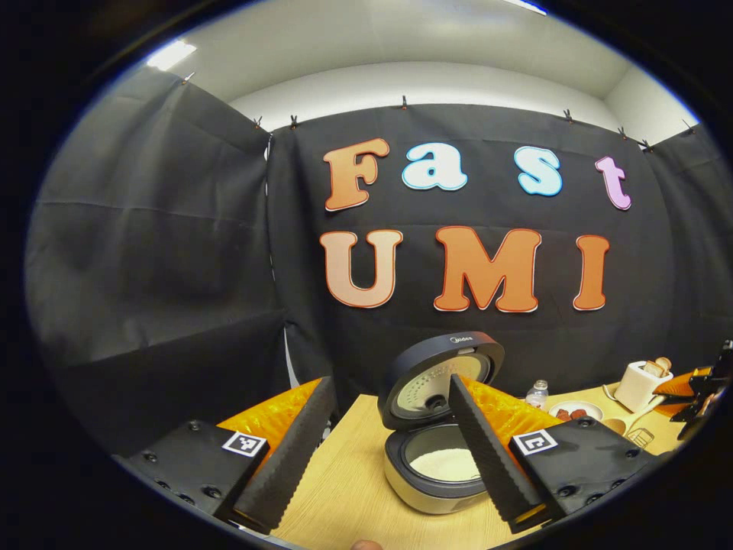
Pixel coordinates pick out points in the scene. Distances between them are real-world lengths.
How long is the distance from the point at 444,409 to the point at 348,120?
1157 millimetres

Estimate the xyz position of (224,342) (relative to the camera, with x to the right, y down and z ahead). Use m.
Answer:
(-0.456, 0.240, 0.657)

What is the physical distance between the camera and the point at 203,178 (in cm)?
61.8

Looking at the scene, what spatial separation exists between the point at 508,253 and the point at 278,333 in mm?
916

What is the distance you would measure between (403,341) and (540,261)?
0.560 m

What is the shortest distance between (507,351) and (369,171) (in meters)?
0.865

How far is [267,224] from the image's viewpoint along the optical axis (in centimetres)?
95.7

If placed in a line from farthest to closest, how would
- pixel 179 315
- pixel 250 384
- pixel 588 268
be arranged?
pixel 250 384 > pixel 588 268 > pixel 179 315

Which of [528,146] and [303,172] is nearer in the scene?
[528,146]

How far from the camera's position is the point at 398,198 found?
78.6 cm

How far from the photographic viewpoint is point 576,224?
1.927 ft

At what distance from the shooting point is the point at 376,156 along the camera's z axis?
2.661 feet

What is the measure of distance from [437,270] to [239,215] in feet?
2.429

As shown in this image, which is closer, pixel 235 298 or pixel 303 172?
pixel 235 298

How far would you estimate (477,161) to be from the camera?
69.4 cm

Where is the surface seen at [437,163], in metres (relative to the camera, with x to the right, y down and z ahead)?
(0.240, -0.440, 0.740)

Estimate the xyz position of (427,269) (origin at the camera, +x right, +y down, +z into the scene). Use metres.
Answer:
(0.193, -0.021, 0.760)

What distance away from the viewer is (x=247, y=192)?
84.0 cm

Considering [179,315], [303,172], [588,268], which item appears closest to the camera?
[179,315]

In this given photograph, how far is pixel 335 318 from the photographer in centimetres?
92.1

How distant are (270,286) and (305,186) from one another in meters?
0.480

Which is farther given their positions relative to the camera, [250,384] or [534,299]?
[250,384]

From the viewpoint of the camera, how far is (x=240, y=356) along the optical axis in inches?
28.03
